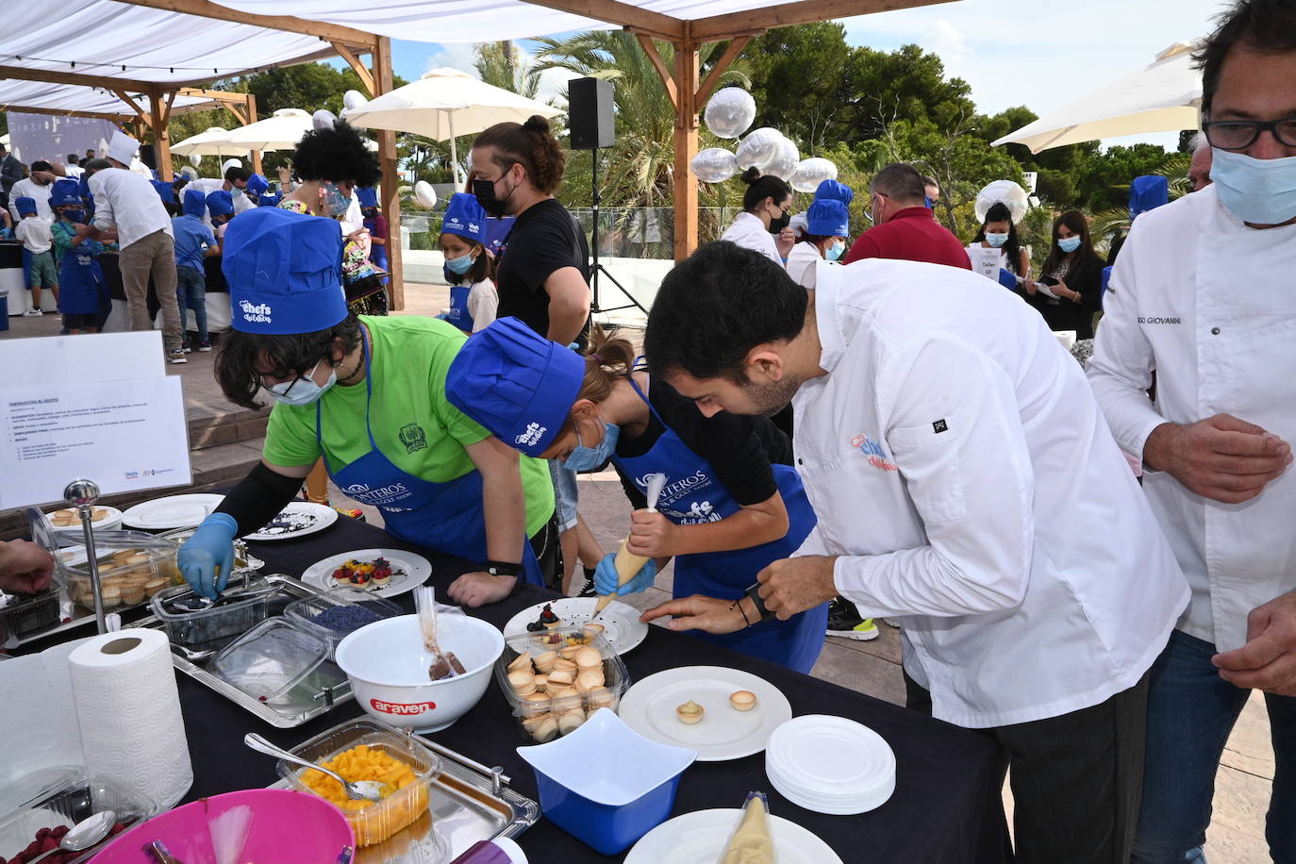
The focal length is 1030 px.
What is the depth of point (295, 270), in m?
2.009
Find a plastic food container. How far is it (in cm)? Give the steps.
Pixel: (606, 781)
Edge pixels: (536, 779), (678, 785)
Span in the image = √((678 - 536)² + (785 - 779)²) = 142 px
Real span ≈ 19.3 cm
Distance = focal length · real span / span in the image = 1030 · 19.3 / 142 = 140.0 cm
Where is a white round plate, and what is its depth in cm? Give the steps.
Pixel: (716, 705)
Edge pixels: (621, 704), (790, 718)
Span in the image = √((790 - 621)² + (718 - 704)²) = 170 px
Real span ≈ 26.8 cm
Distance = focal length · real span / span in the image = 1030 · 26.8 / 170 = 162.4 cm
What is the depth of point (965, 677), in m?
1.658
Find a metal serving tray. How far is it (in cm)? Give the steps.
Pixel: (302, 694)
Edge pixels: (136, 622), (352, 697)
Span in the image = √((352 - 136)² + (697 - 622)²) = 229 px
Real span ≈ 37.4 cm
Distance = focal length · real span / span in the image = 1030 · 37.4 / 229 = 168.2 cm
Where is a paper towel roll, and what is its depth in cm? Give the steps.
Pixel: (132, 713)
Edge pixels: (107, 634), (162, 808)
Span in the image = √((162 - 107)² + (808 - 634)²) = 182 px
Real span ≈ 24.5 cm
Distance = focal length · real span / span in the image = 1030 · 24.5 / 182 = 138.7 cm
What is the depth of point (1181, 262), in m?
1.682
